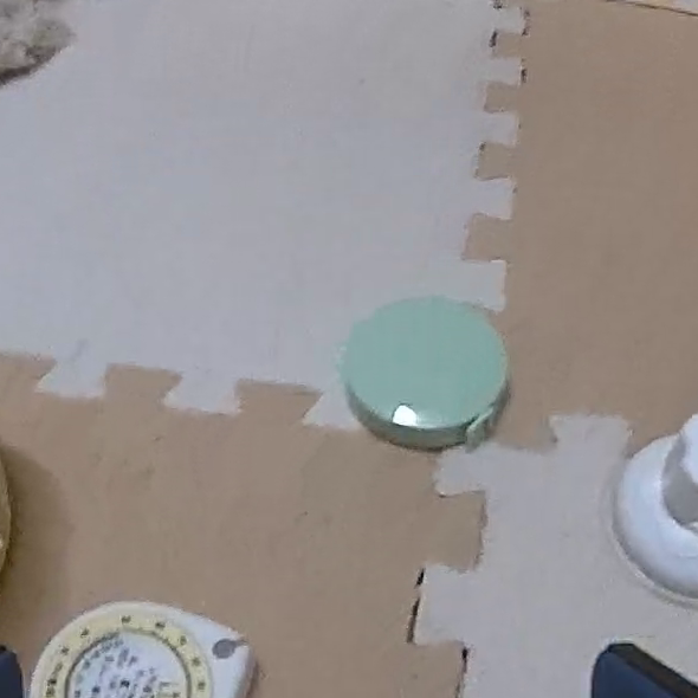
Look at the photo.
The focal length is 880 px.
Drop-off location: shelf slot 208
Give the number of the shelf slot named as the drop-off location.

The drop-off location is shelf slot 208.

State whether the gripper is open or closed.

The gripper is open.

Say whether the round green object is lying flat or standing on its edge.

lying flat

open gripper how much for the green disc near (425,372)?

Approx. 5.1 centimeters

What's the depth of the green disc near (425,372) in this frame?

Approx. 26.2 centimeters

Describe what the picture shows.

A round green object sits on interlocking tan and light grey floor mats, with a white and yellow dial-like object and a white rounded object partly in view near the edges.

